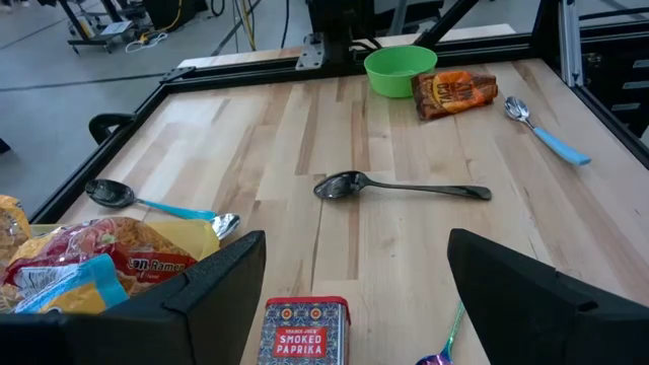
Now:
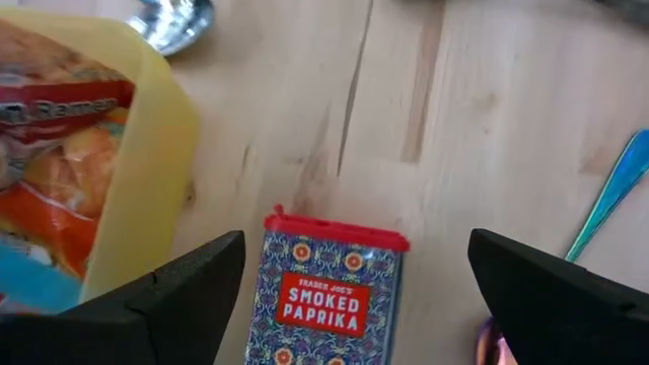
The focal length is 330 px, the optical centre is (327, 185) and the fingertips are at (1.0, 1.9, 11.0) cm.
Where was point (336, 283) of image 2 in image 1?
[307, 328]
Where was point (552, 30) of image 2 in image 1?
[416, 206]
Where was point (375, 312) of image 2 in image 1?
[331, 340]
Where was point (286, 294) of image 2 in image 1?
[278, 339]
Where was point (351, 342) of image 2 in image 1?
[318, 361]
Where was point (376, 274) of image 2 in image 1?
[329, 318]
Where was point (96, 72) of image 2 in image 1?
[178, 250]
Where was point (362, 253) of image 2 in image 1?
[320, 308]
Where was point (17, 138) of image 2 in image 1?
[138, 278]
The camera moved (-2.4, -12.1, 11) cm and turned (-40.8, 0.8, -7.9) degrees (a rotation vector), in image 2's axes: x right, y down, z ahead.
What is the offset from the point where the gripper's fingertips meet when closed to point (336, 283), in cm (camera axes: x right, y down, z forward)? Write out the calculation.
In image 1: (307, 328)
Lens distortion: small
With the camera's turn undone = (307, 328) rotated by (40.8, -0.8, 7.9) degrees = (301, 78)
Parallax in y = 78 - 283 = -205 px
Pixels from centre = 78 - 185 = -107 px
Depth = (focal length * move down - pixels from centre * move ahead) / parallax = (330 * (-12.1) - (-107) * 11) / (-205) = (-3993 - (-1177)) / (-205) = -2816 / (-205) = 13.7 cm
Right of the camera = (x - centre x) * depth / focal length = (336 - 327) * 13.7 / 330 = 0.4 cm
Down from the camera = (y - centre y) * depth / focal length = (283 - 185) * 13.7 / 330 = 4.1 cm
From the fingertips = (right, down, depth) - fingertips = (0.4, 4.1, 13.7) - (1.0, 1.9, 11.0) = (-0.6, 2.2, 2.7) cm
Between the fingers? no
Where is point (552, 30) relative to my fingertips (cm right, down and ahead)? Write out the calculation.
In image 1: (416, 206)
Lens distortion: small
With the camera's turn undone = (416, 206) rotated by (40.8, -0.8, 7.9) degrees = (446, -47)
Parallax in x = 446 - 552 = -106 px
Pixels from centre = 446 - 327 = 119 px
Depth = (focal length * move right - pixels from centre * move ahead) / parallax = (330 * (-2.4) - 119 * 11) / (-106) = (-792 - 1309) / (-106) = -2101 / (-106) = 19.8 cm
Right of the camera ~ 13.7 cm
Down from the camera ~ -9.4 cm
From the fingertips = (right, down, depth) - fingertips = (13.7, -9.4, 19.8) - (1.0, 1.9, 11.0) = (12.7, -11.3, 8.8) cm
Between the fingers? no
